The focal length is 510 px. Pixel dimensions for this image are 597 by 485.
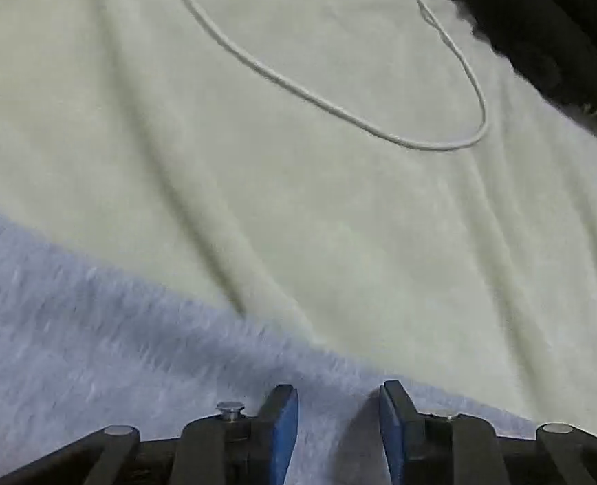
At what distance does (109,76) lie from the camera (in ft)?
0.69

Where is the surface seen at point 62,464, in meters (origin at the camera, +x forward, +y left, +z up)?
(0.082, 0.045, -0.040)

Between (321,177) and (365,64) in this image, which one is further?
(365,64)

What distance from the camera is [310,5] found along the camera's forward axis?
0.951ft

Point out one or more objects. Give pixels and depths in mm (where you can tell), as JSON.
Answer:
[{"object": "pale green bed cover", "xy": [279, 112], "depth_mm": 234}, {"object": "looping cable", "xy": [320, 98]}]

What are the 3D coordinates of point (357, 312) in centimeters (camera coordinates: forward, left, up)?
(19.6, -2.3, -2.7)

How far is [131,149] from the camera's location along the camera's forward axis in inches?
7.70

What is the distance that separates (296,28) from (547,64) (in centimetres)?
21.3

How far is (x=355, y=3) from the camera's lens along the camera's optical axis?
1.024 ft

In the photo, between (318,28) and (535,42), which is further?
(535,42)

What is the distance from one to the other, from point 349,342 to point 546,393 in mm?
103

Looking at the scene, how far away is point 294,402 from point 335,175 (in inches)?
4.71

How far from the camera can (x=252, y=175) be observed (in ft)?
0.69

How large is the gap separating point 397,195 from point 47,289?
16.1cm

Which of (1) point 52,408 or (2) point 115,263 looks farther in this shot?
(2) point 115,263

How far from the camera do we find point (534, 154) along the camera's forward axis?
1.015 feet

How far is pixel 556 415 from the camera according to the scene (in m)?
0.21

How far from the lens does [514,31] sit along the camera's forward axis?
0.36m
